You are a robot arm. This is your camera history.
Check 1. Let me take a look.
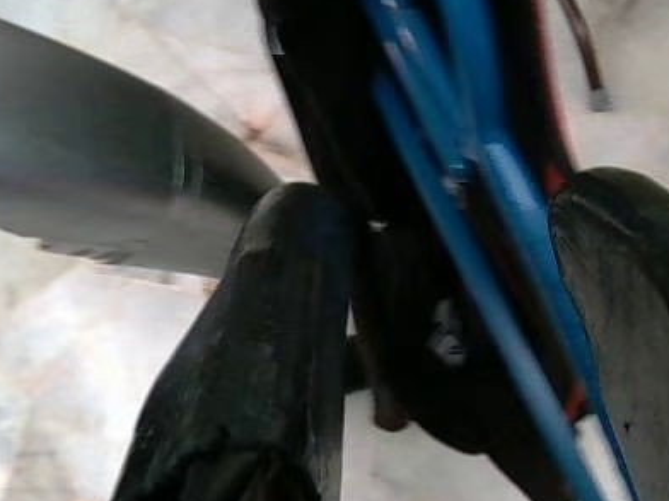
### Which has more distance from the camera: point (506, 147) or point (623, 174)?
point (506, 147)

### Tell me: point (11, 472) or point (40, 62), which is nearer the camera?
point (40, 62)

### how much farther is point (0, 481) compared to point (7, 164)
about 58cm

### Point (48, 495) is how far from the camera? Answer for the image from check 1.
about 85cm

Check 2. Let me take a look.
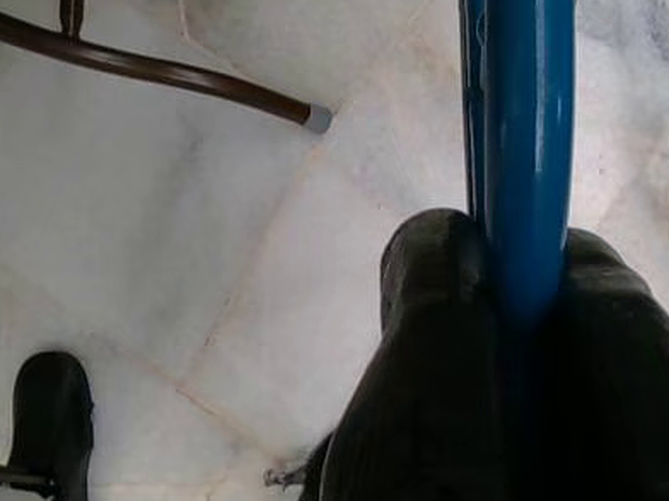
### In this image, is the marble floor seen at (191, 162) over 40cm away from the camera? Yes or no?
yes

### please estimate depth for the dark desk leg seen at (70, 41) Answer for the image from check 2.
about 55cm

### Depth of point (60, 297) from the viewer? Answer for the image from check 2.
about 67cm

